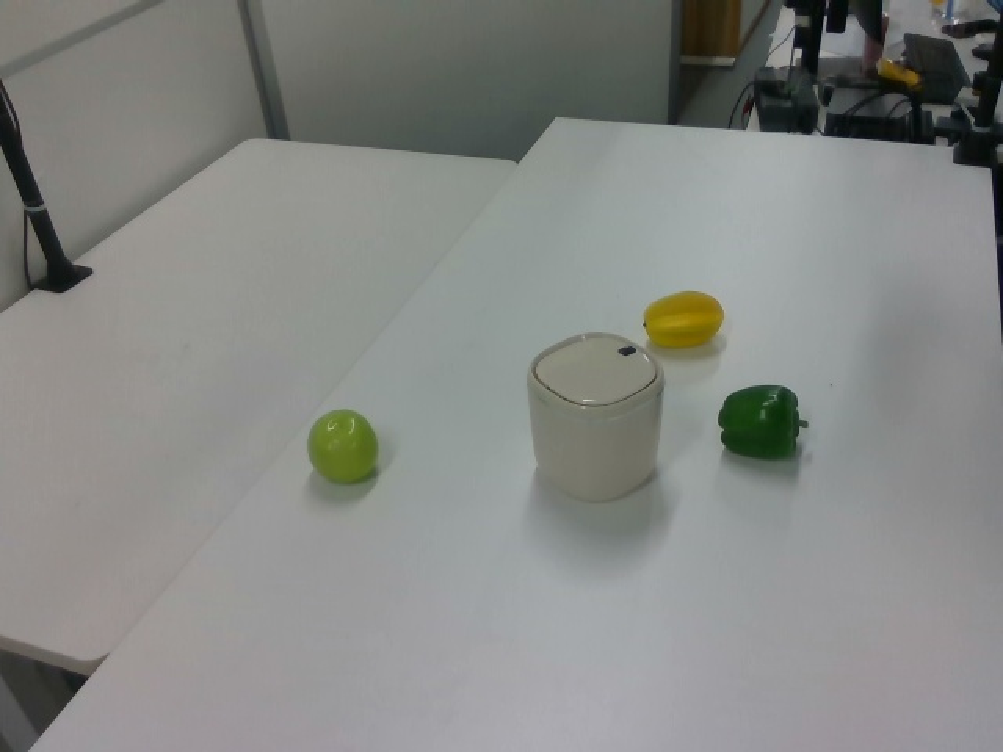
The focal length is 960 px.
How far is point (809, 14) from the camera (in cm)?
105.2
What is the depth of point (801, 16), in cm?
105.2
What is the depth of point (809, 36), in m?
1.06
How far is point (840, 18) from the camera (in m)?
1.12
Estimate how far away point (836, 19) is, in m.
1.13
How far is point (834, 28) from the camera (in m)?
1.13
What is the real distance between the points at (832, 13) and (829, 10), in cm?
0.5
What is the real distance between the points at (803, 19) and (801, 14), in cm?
0.5
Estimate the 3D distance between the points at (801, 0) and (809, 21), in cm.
3.3
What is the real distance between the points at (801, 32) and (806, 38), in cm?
1.0
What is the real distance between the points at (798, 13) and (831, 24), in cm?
10.7
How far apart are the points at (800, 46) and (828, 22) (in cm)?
9.3
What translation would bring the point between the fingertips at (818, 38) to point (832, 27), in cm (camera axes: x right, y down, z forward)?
2.6, -2.2, 2.7
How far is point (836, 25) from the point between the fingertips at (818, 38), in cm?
4.4
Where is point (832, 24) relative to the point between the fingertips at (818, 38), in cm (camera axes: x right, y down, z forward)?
2.5, -2.6, 2.5
